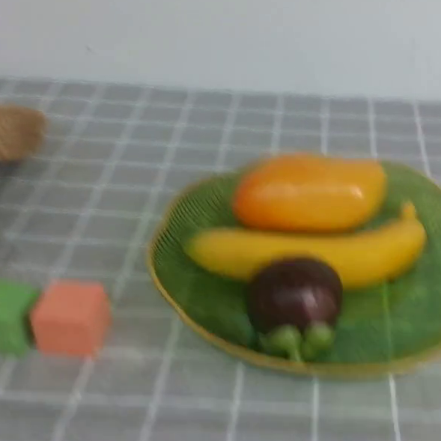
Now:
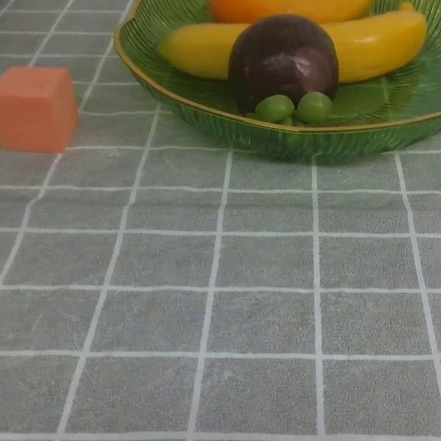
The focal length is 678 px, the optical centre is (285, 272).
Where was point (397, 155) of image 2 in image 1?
[391, 374]
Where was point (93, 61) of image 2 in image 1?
[125, 250]
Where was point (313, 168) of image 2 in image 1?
[315, 385]
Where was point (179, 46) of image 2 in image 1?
[203, 250]
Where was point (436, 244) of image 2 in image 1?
out of view
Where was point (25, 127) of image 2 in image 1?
[61, 337]
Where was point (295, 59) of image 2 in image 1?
[303, 297]
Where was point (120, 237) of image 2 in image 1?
out of view
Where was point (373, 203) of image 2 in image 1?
[367, 428]
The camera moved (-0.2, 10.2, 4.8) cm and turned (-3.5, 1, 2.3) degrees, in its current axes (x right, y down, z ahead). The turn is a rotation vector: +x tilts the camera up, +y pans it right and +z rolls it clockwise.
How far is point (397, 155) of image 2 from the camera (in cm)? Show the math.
In image 1: (391, 374)
Lens distortion: small
With the camera's turn undone = (391, 374) rotated by (3.5, -1, -2.3) degrees = (381, 328)
Shift in y = 328 − 155 = 173 px
Pixels from centre = 328 − 272 = 56 px
Depth = (focal length × move down − pixels from centre × move ahead) / shift = (678 × 10.2 − 56 × 4.8) / 173 = (6915.6 − 268.8) / 173 = 6646.8 / 173 = 38.4 cm
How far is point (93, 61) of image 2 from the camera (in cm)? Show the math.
In image 1: (125, 250)
Lens distortion: small
With the camera's turn undone = (125, 250) rotated by (3.5, -1, -2.3) degrees = (110, 215)
Shift in y = 215 − 61 = 154 px
Pixels from centre = 215 − 272 = -57 px
Depth = (focal length × move down − pixels from centre × move ahead) / shift = (678 × 10.2 − (-57) × 4.8) / 154 = (6915.6 − (-273.6)) / 154 = 7189.2 / 154 = 46.7 cm
